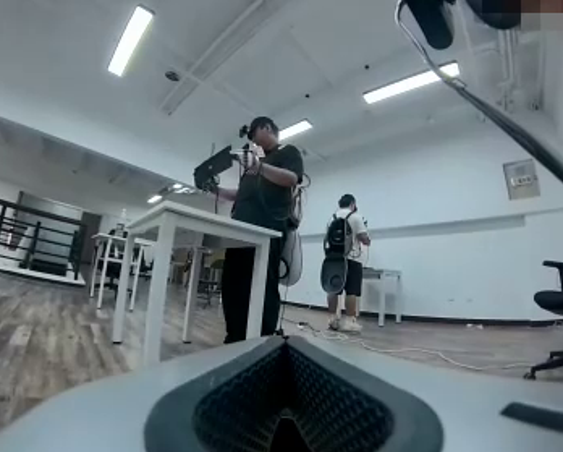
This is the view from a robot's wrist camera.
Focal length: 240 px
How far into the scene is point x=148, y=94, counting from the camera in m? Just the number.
3.83
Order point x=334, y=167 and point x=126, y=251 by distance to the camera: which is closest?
point x=126, y=251
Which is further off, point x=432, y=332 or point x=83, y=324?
point x=432, y=332
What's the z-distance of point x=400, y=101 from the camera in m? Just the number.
3.31
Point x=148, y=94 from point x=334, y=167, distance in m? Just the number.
3.85
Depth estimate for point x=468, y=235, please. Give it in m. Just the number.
3.03
